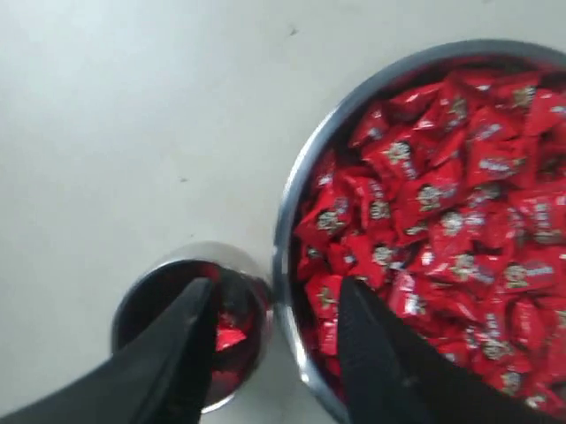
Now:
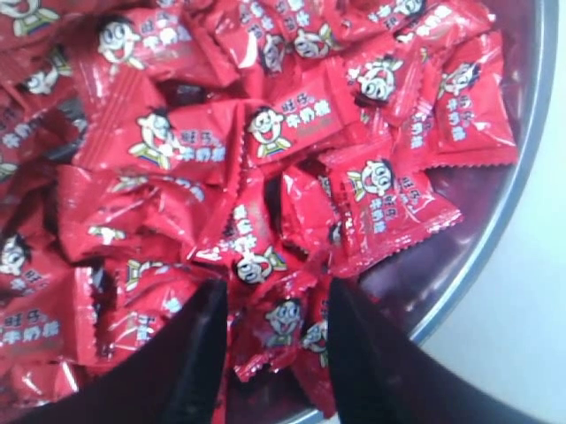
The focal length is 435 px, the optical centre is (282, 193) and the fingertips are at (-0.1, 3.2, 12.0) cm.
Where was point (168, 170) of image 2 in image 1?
[465, 282]
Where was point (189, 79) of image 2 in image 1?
[482, 241]
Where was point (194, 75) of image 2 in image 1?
[484, 240]
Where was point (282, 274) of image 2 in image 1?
[511, 357]
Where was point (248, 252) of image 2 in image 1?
[492, 338]
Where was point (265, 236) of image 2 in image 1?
[504, 333]
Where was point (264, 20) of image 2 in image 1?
[520, 222]
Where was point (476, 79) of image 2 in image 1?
out of view
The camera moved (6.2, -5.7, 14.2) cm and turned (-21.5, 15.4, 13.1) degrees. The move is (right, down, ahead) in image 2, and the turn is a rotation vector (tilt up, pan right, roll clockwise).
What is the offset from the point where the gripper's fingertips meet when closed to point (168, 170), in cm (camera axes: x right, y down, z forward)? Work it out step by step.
In image 1: (465, 282)
Lens distortion: small
Corrected for the turn = (465, 282) rotated by (21.5, -15.4, -13.1) degrees = (335, 88)
Shift in x = 335 - 168 = 167 px
Pixels from centre = 335 - 282 = 53 px
Depth = (focal length * move right - pixels from centre * move ahead) / shift = (435 * 6.2 - 53 * 14.2) / 167 = (2697 - 752.6) / 167 = 1944.4 / 167 = 11.6 cm
Right of the camera = (x - centre x) * depth / focal length = (168 - 282) * 11.6 / 435 = -3.0 cm
Down from the camera = (y - centre y) * depth / focal length = (170 - 193) * 11.6 / 435 = -0.6 cm
Offset = (right, down, depth) - fingertips = (-3.0, -0.6, 11.6) - (-0.1, 3.2, 12.0) = (-2.9, -3.8, -0.4) cm
Would closing now pinch that exact spot? no
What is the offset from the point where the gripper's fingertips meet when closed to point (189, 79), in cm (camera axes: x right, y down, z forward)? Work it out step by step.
In image 1: (482, 241)
Lens distortion: small
Corrected for the turn = (482, 241) rotated by (21.5, -15.4, -13.1) degrees = (345, 45)
Shift in x = 345 - 189 = 156 px
Pixels from centre = 345 - 282 = 63 px
Depth = (focal length * move right - pixels from centre * move ahead) / shift = (435 * 6.2 - 63 * 14.2) / 156 = (2697 - 894.6) / 156 = 1802.4 / 156 = 11.6 cm
Right of the camera = (x - centre x) * depth / focal length = (189 - 282) * 11.6 / 435 = -2.5 cm
Down from the camera = (y - centre y) * depth / focal length = (79 - 193) * 11.6 / 435 = -3.0 cm
Offset = (right, down, depth) - fingertips = (-2.5, -3.0, 11.6) - (-0.1, 3.2, 12.0) = (-2.4, -6.2, -0.4) cm
Would closing now pinch that exact spot? no
